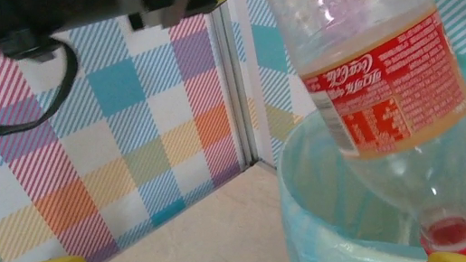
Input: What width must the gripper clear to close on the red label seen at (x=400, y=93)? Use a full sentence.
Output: From the image, the width of the red label seen at (x=400, y=93) is estimated at 5.1 cm.
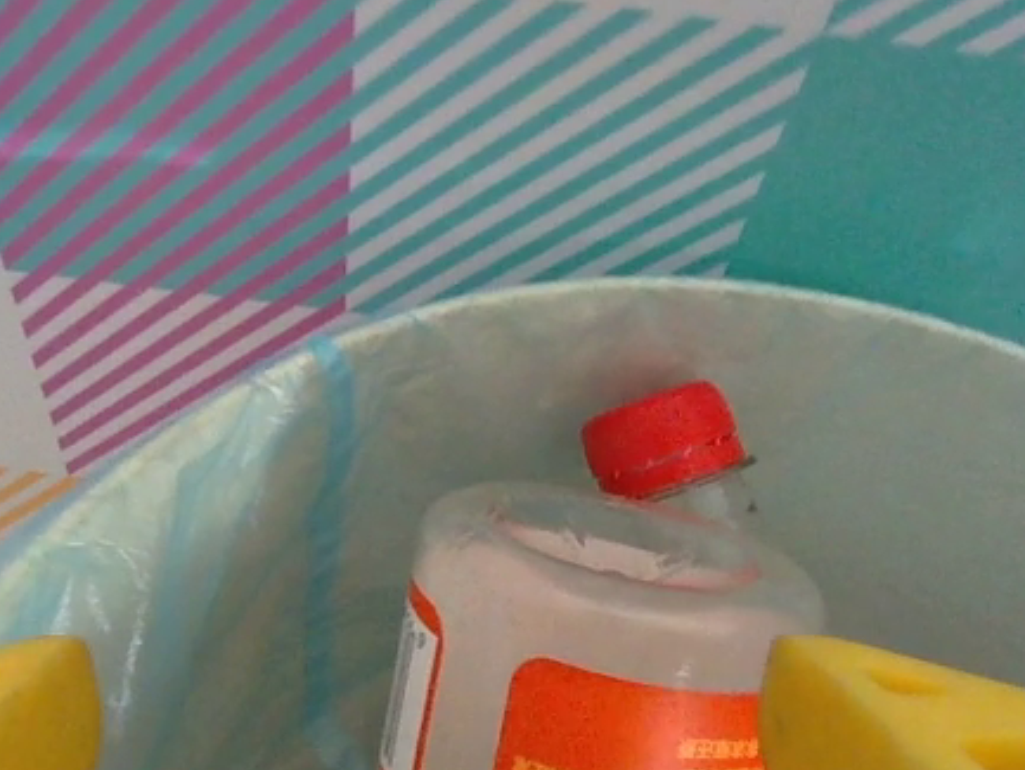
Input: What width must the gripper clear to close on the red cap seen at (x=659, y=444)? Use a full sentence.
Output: From the image, the width of the red cap seen at (x=659, y=444) is estimated at 1.8 cm.
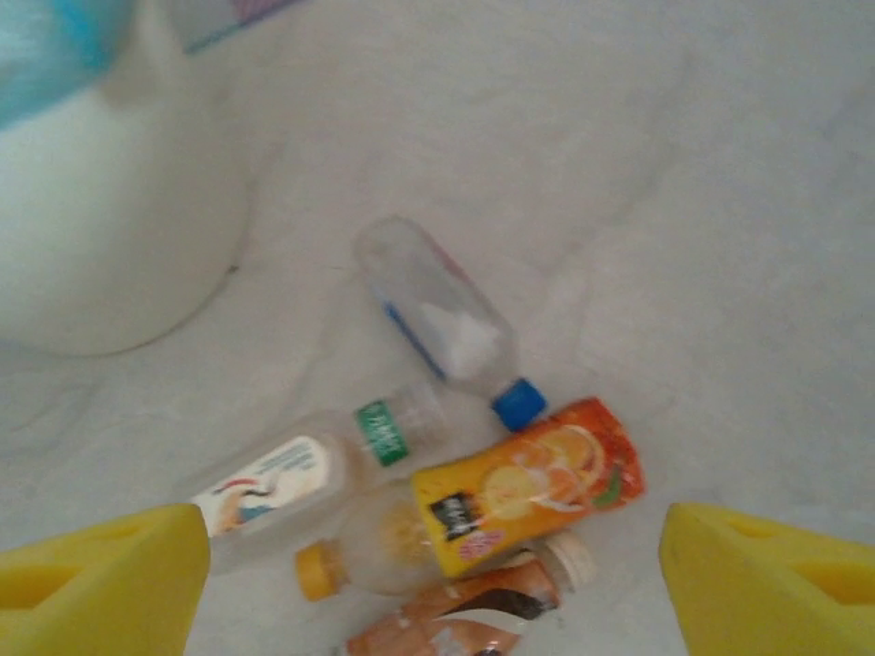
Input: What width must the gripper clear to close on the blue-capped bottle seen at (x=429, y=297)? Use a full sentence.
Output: From the image, the width of the blue-capped bottle seen at (x=429, y=297) is estimated at 5.4 cm.
